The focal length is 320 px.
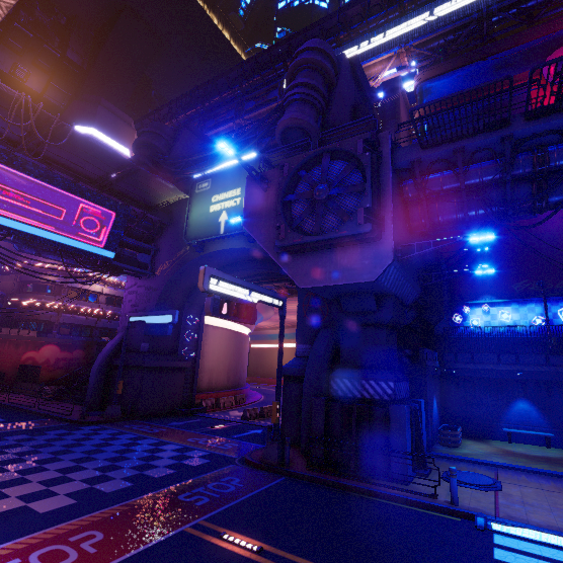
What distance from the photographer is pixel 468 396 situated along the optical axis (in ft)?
67.1

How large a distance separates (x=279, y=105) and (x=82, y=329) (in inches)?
1533

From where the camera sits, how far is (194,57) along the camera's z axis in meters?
76.1

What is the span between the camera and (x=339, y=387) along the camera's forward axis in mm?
14247

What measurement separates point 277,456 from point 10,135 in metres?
21.8

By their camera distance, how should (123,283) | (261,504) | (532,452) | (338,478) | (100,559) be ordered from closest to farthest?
1. (100,559)
2. (261,504)
3. (338,478)
4. (532,452)
5. (123,283)

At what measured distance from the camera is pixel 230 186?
78.9 ft

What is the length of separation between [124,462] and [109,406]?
34.6 ft

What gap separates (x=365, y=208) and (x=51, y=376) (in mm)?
44370

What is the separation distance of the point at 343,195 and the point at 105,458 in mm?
14960

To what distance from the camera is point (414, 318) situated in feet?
74.6

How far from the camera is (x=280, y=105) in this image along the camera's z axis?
66.1 feet

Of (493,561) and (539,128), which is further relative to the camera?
(539,128)

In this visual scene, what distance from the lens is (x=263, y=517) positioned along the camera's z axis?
9160mm

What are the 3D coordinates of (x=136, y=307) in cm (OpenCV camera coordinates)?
(-1210, 215, 2788)

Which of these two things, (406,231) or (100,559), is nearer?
(100,559)

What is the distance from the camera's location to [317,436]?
12940mm

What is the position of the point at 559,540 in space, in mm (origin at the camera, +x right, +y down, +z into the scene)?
(7212, 6692, 7962)

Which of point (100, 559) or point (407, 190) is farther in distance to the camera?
point (407, 190)

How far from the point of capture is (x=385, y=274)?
39.9 ft

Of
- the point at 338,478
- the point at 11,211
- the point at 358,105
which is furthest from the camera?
the point at 358,105

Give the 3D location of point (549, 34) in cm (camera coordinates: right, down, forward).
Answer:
(2569, -2362, 2989)

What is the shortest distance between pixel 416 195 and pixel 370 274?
4488 mm
